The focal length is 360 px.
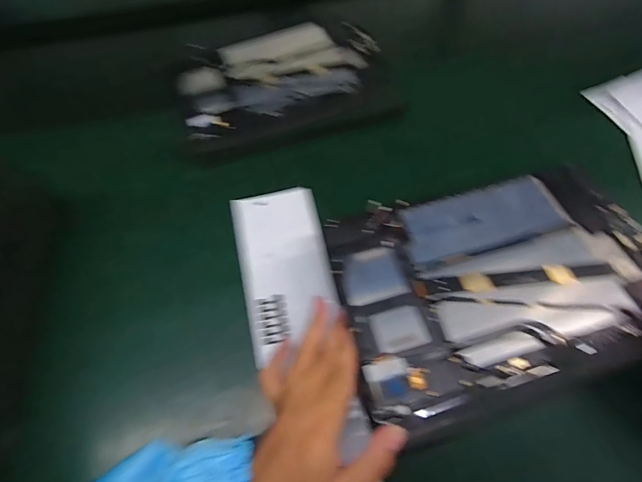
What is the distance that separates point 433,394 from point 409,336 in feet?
0.127

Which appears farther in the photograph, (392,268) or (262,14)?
(262,14)

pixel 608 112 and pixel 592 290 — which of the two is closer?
pixel 592 290

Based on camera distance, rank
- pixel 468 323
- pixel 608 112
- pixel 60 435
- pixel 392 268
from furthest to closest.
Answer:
pixel 608 112, pixel 60 435, pixel 392 268, pixel 468 323

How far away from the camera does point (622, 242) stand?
260mm

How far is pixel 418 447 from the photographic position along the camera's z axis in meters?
0.328

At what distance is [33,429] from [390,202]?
1.090 feet

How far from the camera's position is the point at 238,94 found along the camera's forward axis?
426 millimetres

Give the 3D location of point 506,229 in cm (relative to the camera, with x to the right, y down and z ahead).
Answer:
(15.0, -0.9, 27.7)

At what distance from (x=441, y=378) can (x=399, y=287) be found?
67 millimetres

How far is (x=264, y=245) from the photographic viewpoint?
346mm

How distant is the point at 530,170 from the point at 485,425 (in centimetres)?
23.8

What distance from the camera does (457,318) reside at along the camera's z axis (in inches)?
9.49

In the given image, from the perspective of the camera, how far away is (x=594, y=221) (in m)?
0.272

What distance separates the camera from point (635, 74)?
1.354ft

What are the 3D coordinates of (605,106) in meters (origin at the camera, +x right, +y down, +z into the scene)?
(0.332, -0.157, 0.389)

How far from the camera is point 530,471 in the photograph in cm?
29.4

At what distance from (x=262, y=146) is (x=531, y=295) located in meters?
0.301

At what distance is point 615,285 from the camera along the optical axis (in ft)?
0.807

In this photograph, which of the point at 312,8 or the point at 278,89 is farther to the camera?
the point at 312,8

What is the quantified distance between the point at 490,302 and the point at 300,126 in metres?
0.275

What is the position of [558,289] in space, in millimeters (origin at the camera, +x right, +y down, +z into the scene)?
(174, 36, 248)

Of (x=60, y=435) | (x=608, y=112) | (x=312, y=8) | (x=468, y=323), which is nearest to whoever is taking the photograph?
(x=468, y=323)
